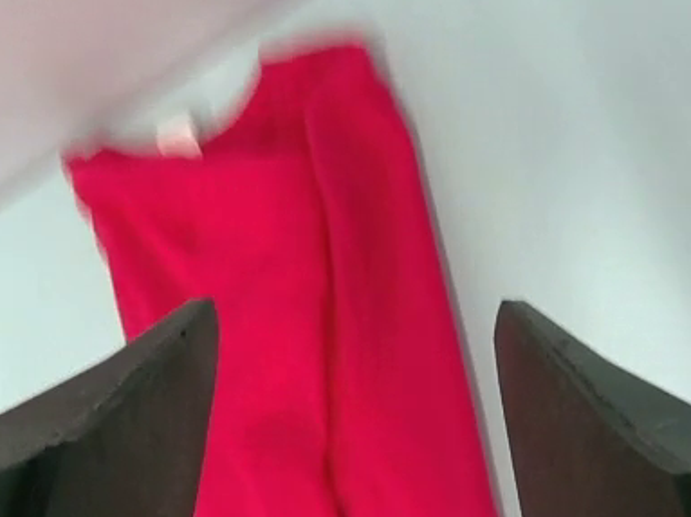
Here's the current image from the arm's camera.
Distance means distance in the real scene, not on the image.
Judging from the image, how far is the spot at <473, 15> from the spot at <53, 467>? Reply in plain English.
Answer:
Straight-line distance, the spot at <473, 15> to the spot at <53, 467>: 389 mm.
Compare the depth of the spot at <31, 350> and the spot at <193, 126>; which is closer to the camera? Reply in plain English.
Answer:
The spot at <31, 350> and the spot at <193, 126> differ in depth, and the closer of them is the spot at <193, 126>.
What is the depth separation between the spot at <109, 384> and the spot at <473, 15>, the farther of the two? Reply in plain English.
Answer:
Along the viewing axis, the spot at <473, 15> lies beyond the spot at <109, 384> by 319 mm.
